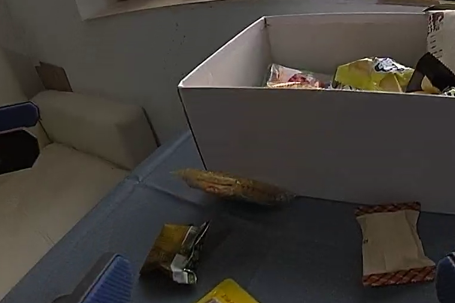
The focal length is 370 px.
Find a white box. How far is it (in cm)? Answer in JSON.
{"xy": [347, 145], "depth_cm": 30.4}
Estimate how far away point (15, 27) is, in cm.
104.4
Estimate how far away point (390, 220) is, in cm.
29.5
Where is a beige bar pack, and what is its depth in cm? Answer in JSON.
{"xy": [392, 244], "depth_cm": 27.7}
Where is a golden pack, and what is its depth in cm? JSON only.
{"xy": [236, 188], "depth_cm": 31.6}
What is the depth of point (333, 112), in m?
0.29
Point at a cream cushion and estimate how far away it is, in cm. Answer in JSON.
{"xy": [73, 140], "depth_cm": 107.1}
